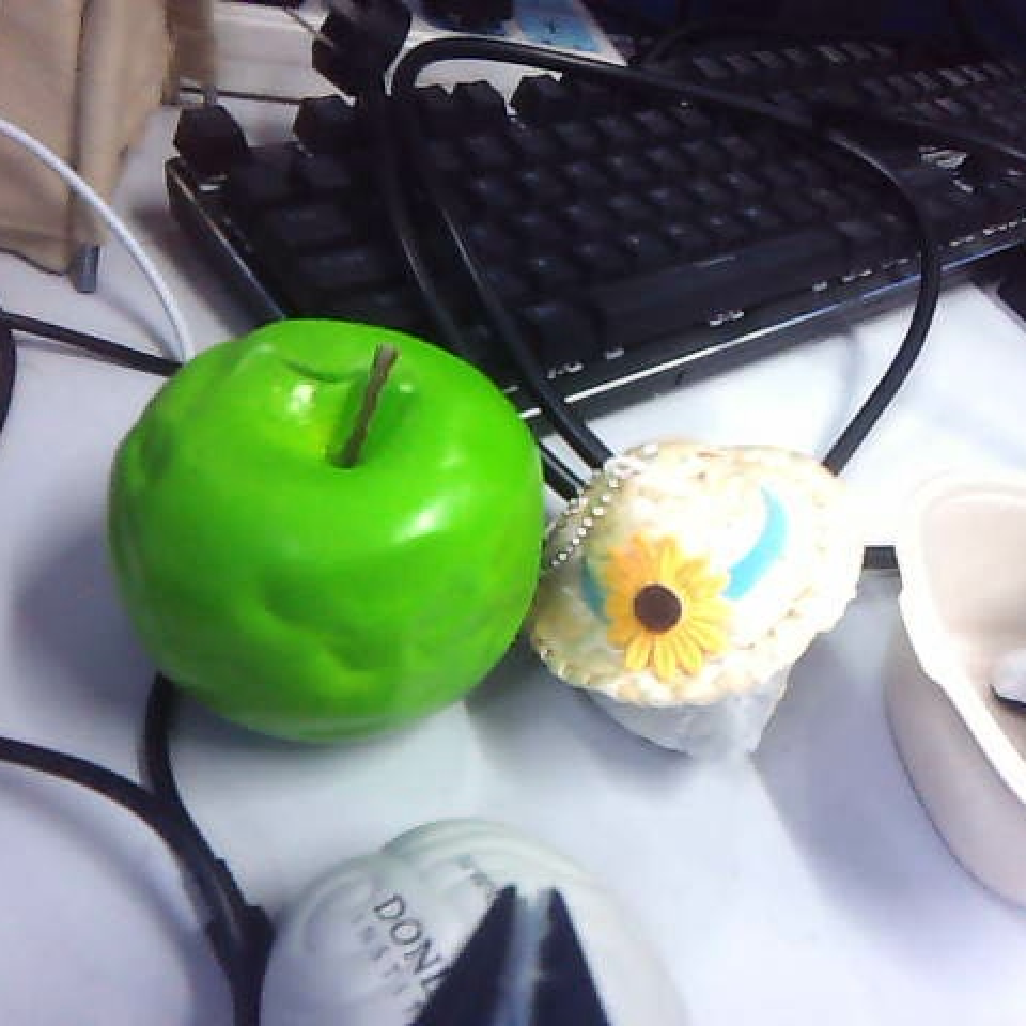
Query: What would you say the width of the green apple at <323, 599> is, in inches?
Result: 3.0 inches
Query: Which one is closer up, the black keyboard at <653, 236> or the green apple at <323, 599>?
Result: the green apple
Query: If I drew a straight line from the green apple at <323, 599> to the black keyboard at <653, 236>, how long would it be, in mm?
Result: 202 millimetres
